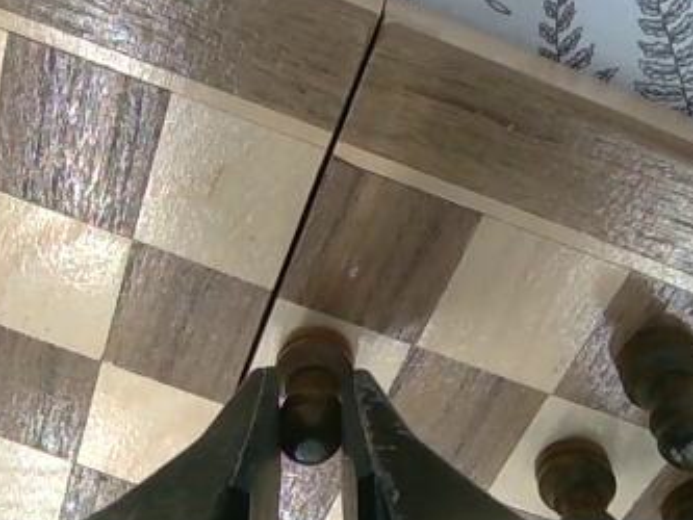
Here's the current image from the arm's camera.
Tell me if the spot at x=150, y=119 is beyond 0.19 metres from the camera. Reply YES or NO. NO
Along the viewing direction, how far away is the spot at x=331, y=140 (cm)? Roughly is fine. 14 centimetres
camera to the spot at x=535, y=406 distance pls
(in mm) 165 millimetres
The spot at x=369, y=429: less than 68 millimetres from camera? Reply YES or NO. NO
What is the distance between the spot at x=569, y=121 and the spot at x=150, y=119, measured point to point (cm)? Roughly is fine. 7 centimetres
